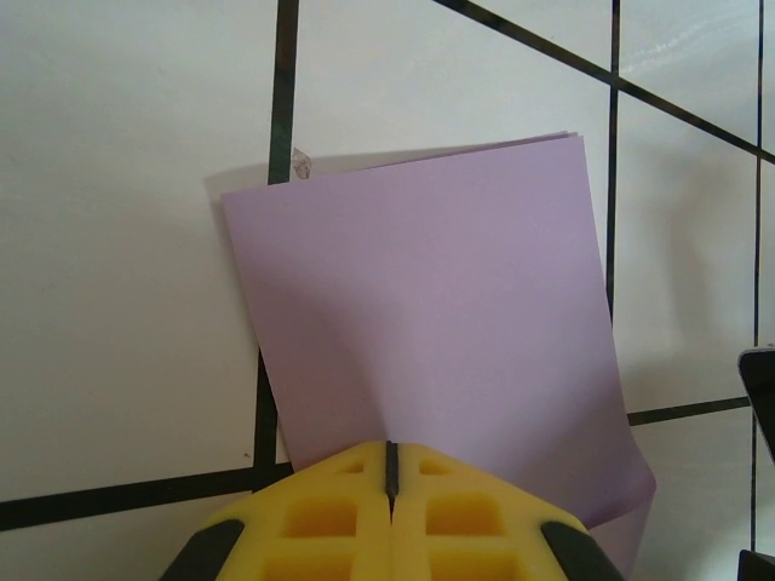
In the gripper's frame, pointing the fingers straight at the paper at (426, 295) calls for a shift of 0.01 m to the right and 0.03 m up.
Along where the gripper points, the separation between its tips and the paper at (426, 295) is 0.02 m.
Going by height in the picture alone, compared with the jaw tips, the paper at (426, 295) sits higher.
